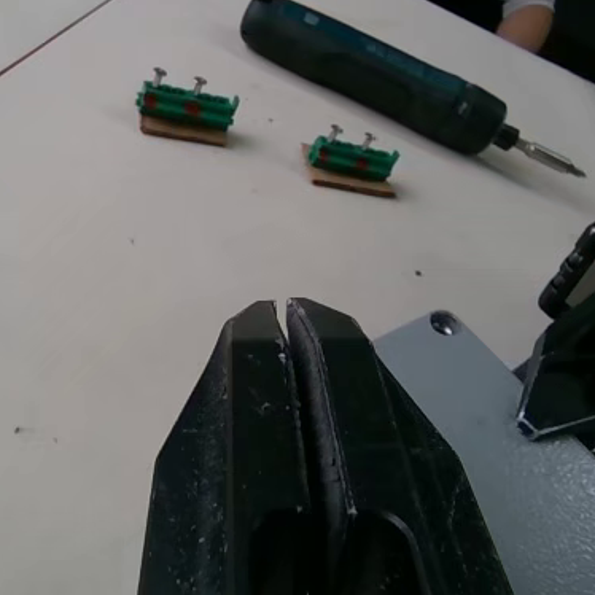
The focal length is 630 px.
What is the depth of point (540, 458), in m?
0.14
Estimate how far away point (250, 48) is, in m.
0.38
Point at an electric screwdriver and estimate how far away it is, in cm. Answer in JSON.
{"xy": [312, 45], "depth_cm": 36.7}
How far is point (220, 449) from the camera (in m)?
0.06
